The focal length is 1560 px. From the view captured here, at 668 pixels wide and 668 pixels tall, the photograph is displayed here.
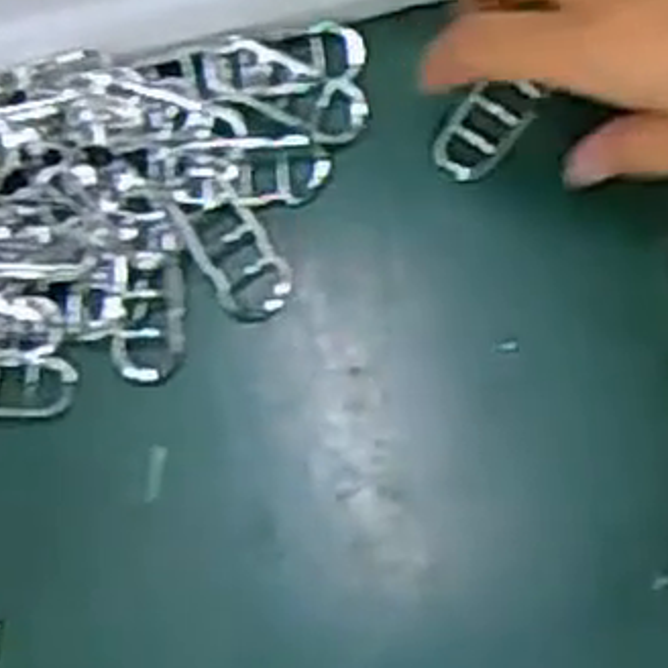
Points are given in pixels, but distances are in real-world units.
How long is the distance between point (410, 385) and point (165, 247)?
0.091 m

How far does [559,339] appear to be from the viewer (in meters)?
0.504

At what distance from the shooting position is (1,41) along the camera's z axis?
491mm

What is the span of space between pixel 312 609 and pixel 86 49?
19.3cm

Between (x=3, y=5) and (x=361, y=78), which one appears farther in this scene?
(x=361, y=78)

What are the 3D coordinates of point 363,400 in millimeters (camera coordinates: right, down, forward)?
(9, 21, 501)

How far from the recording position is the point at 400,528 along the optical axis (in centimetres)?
49.1

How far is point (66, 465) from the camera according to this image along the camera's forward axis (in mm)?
501

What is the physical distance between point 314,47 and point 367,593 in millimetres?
182

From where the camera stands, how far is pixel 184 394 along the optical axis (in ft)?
1.648

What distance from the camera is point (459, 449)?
49.7 centimetres

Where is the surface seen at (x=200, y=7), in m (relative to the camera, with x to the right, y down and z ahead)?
(-0.044, -0.107, 0.501)

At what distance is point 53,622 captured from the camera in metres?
0.491

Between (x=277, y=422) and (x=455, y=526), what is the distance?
6.4 cm

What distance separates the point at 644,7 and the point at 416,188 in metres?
0.119

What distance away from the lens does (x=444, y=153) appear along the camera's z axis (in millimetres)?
516

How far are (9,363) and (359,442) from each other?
0.115 metres

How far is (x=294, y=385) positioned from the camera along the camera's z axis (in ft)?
1.649

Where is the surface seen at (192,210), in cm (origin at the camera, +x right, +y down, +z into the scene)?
(-4.7, -4.1, 51.1)
